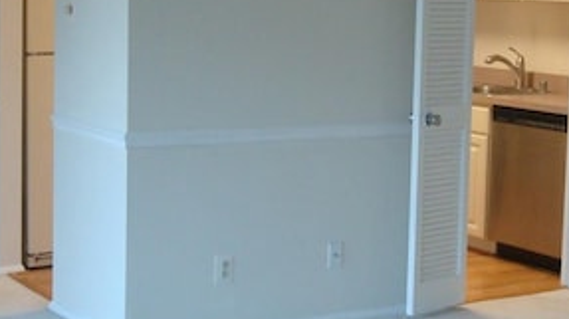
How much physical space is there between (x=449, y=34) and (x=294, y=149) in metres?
0.91

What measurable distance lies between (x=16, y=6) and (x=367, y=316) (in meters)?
2.35

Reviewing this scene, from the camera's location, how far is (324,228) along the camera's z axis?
5376 millimetres

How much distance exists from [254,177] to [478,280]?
1.69 metres

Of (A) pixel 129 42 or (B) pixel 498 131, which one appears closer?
(A) pixel 129 42

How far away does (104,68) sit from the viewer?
5.05 meters

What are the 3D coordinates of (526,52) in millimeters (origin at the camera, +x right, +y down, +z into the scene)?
(1447, -640, 7224)

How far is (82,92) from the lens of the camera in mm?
5264

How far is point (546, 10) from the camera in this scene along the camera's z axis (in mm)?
7067

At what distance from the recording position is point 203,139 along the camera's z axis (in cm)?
504

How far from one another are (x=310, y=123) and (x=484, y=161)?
1.83 m

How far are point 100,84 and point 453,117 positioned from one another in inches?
64.1

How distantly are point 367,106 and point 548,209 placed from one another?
1563 mm

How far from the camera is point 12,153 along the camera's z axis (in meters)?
6.26

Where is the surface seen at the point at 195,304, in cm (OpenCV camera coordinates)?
(-37, 60, 512)

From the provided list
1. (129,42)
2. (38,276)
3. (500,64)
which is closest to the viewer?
(129,42)

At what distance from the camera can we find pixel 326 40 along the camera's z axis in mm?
5268

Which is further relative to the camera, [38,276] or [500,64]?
[500,64]

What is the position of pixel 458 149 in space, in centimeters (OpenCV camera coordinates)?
(81, -5, 564)

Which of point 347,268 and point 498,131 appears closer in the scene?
point 347,268

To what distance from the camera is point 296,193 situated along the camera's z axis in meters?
5.29

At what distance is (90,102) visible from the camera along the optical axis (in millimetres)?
5199

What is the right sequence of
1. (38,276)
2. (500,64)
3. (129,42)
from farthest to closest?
(500,64) → (38,276) → (129,42)
